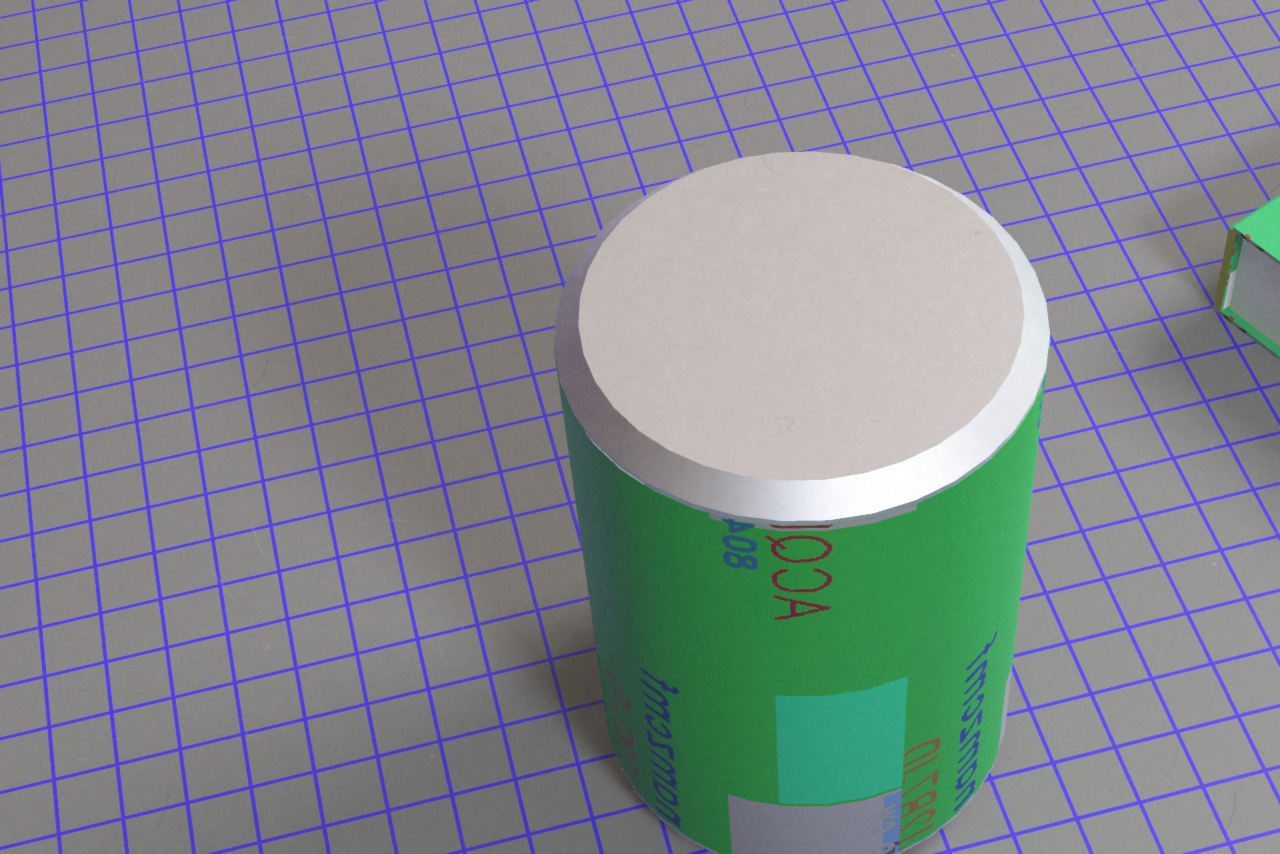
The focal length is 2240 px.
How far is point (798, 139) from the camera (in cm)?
51.4
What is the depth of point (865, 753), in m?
0.362
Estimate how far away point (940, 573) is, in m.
0.332
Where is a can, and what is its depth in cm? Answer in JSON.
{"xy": [804, 495], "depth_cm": 31.3}
